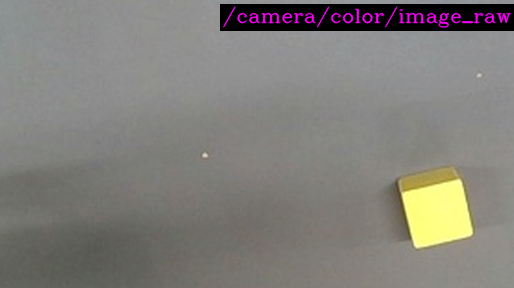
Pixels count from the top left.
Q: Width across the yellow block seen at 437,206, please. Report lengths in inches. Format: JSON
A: {"result_in": 2.0}
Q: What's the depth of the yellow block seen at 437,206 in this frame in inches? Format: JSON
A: {"result_in": 21.9}
